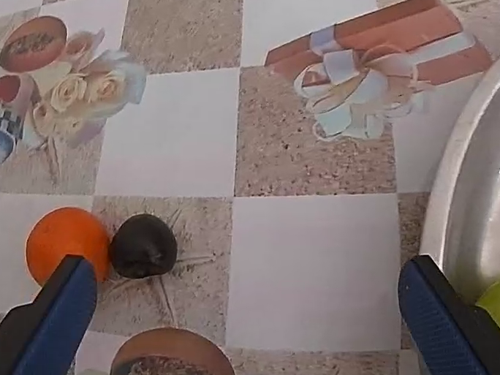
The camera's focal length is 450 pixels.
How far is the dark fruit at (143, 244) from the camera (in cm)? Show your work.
True size ≈ 2.4 cm
Endpoints: (143, 214), (143, 278)
Size in the image = 278 - 214 = 64 px
Depth = focal length × true size / size in the image = 450 × 2.4 / 64 = 16.9 cm
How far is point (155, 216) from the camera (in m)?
0.174
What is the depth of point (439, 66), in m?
0.184
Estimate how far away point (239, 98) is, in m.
0.198
